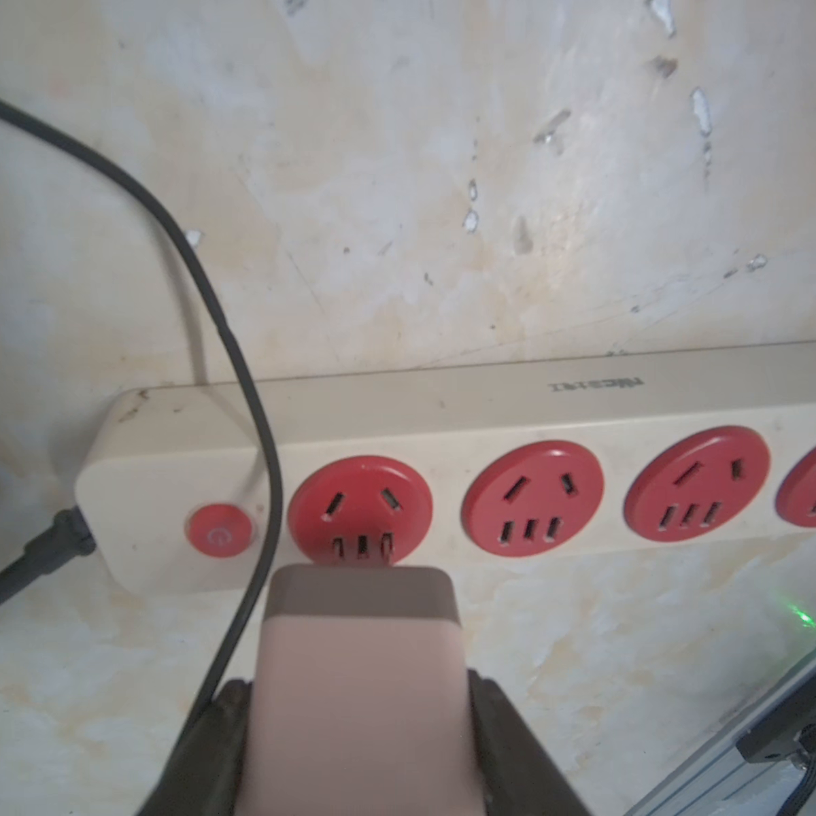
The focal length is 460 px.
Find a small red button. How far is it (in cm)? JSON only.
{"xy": [218, 528], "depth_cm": 11.4}
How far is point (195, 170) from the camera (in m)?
0.10
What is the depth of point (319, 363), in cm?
12.3
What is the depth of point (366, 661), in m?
0.08
